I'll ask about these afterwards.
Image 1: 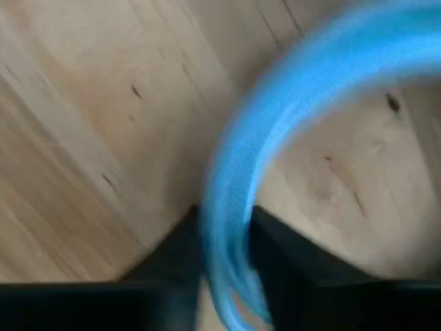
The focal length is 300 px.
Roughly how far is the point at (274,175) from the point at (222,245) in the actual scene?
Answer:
It comes to 0.030 metres.
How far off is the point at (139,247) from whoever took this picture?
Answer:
The camera is 0.113 metres from the point at (139,247).
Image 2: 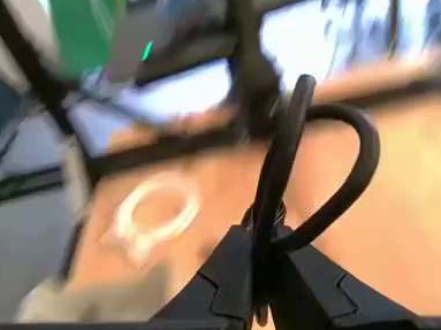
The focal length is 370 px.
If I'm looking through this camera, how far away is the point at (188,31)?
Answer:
1.098 metres, roughly.
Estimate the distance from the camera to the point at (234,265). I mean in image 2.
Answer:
It's 0.078 metres away.
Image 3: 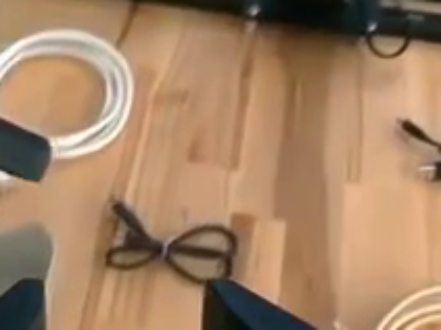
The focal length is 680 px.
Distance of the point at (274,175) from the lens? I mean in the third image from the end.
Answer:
Its depth is about 0.104 metres.
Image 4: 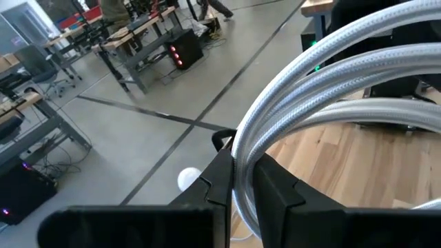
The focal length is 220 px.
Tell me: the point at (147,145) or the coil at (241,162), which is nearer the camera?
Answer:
Looks like the coil at (241,162).
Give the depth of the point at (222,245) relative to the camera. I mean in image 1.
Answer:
Approximately 0.091 metres.
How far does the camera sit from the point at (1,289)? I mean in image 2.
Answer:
The depth is 1.792 metres.
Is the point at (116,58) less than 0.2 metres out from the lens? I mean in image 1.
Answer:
yes
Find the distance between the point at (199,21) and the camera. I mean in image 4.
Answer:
Looks like 4.474 metres.
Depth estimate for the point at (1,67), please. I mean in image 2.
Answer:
Close to 3.289 metres.
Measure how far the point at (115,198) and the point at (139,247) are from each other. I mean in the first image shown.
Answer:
roughly 0.023 metres
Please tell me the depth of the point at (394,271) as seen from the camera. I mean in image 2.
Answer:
It's roughly 0.463 metres from the lens.
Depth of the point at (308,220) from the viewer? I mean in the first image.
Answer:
0.112 metres or so.
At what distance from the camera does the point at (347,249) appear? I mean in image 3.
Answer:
Maybe 0.572 metres.
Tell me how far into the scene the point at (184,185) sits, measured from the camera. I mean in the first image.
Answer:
Roughly 0.103 metres from the viewpoint.
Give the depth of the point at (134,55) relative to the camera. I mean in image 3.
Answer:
0.659 metres.
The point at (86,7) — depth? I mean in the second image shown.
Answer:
It's 3.047 metres away.
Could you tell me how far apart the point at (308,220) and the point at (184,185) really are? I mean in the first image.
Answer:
The distance is about 0.048 metres.
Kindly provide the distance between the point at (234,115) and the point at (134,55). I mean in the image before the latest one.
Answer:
Roughly 0.116 metres.
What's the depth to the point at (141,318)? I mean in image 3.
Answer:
Depth: 0.514 metres.
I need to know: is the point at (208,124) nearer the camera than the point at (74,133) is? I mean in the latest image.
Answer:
yes
